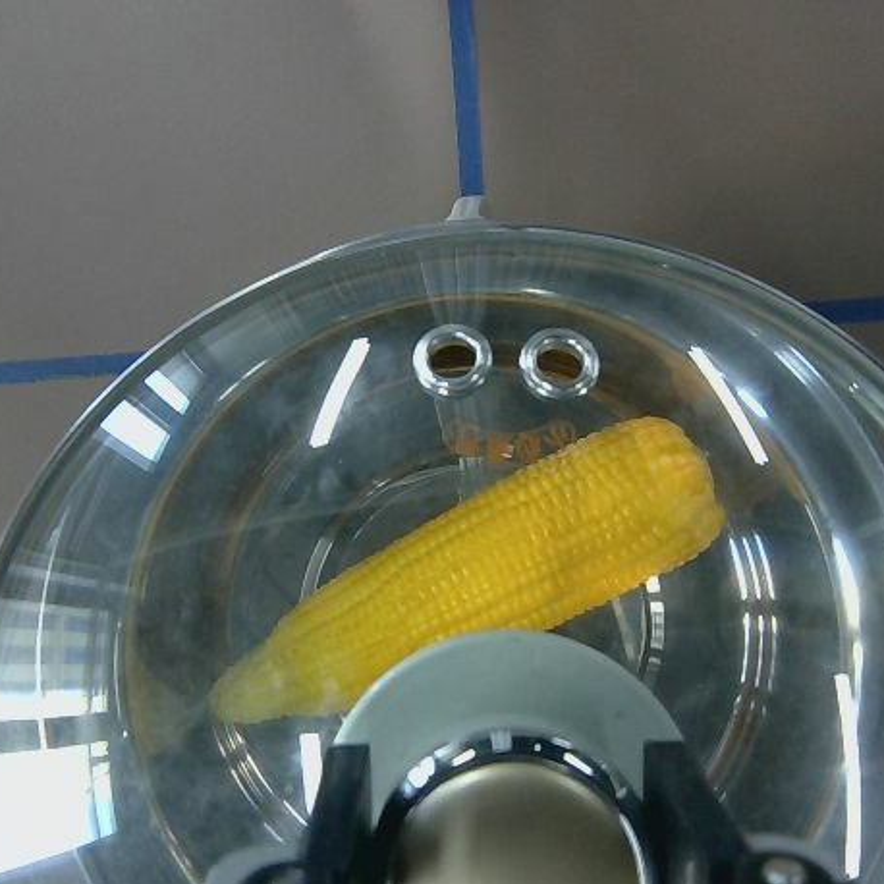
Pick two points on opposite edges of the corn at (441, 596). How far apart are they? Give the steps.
Actual span ≈ 16.5 cm
Opposite edges: (215, 710), (706, 464)
Span in the image = √((706 - 215)² + (710 - 464)²) = 549 px
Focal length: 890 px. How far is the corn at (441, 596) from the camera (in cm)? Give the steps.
Distance = focal length · actual span / span in the image = 890 · 16.5 / 549 = 26.7 cm
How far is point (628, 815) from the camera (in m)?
0.135
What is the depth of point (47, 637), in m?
0.222
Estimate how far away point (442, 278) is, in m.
0.228
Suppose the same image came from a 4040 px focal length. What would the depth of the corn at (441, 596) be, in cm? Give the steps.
Distance = focal length · actual span / span in the image = 4040 · 16.5 / 549 = 121.4 cm
